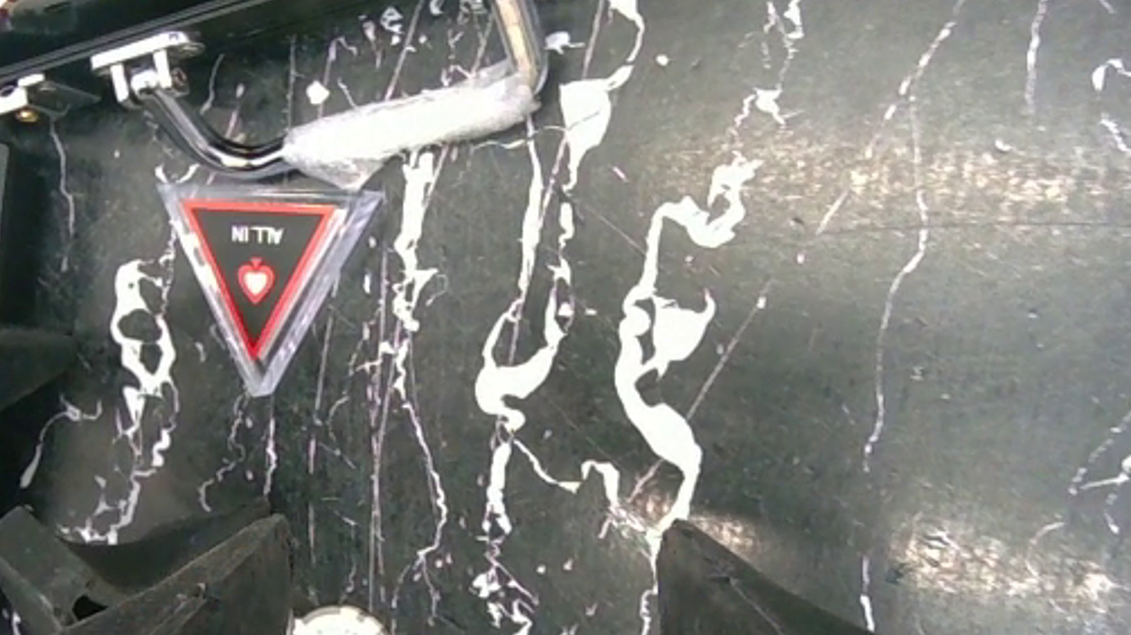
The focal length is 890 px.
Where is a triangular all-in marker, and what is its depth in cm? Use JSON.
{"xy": [269, 251], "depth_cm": 25.9}
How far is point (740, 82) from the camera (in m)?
0.22
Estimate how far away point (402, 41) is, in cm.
24.5
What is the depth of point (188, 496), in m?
0.29
